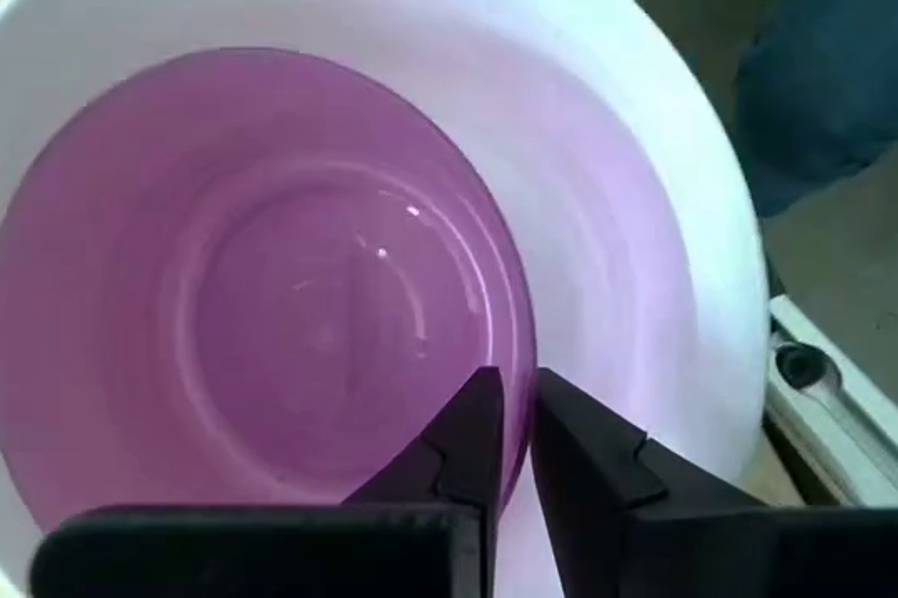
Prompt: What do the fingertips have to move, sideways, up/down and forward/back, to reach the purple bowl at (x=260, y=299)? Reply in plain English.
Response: Roughly 6.3 cm to the left, 0.8 cm up and 3.6 cm forward.

